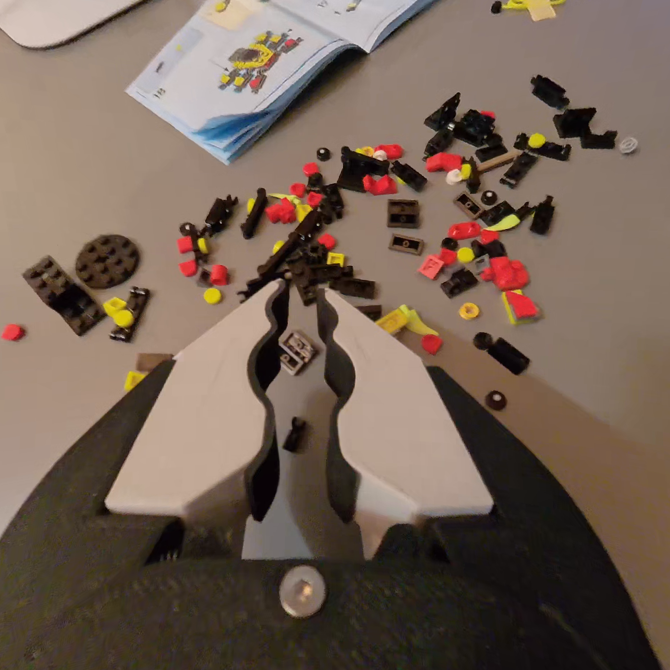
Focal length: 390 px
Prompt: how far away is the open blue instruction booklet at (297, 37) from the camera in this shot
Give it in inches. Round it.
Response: 9 inches or so.

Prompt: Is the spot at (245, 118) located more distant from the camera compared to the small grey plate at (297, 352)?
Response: yes

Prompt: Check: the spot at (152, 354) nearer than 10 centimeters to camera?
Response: no

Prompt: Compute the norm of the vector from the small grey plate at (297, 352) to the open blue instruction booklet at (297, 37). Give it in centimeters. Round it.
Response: Close to 20 centimeters.

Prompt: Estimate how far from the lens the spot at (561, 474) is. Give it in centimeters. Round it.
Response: 16 centimeters from the camera.

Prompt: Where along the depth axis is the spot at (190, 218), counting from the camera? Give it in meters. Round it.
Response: 0.21 meters.

